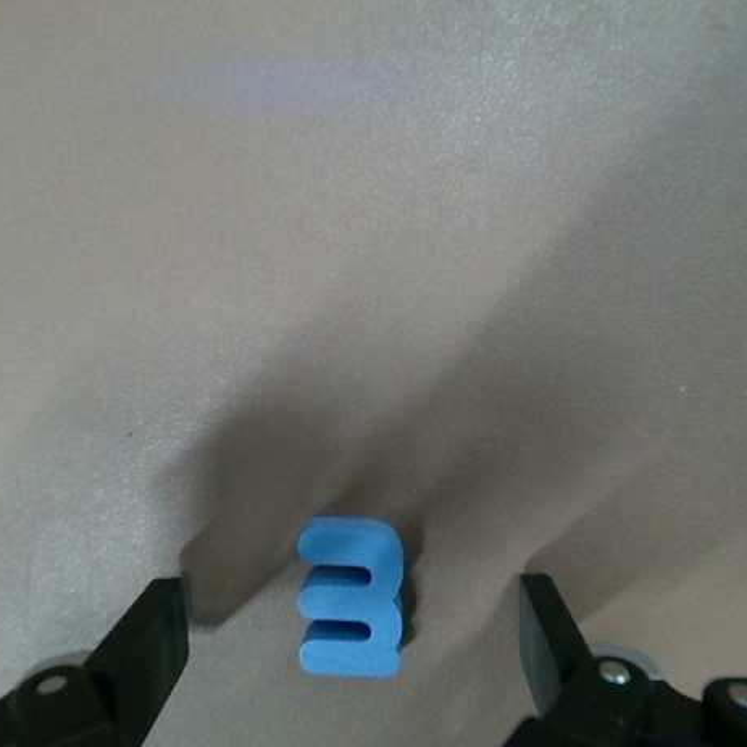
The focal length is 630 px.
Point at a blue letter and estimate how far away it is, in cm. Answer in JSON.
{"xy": [352, 597], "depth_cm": 14.2}
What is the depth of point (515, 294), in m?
0.14
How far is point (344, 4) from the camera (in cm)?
13.0
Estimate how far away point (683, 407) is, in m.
0.14
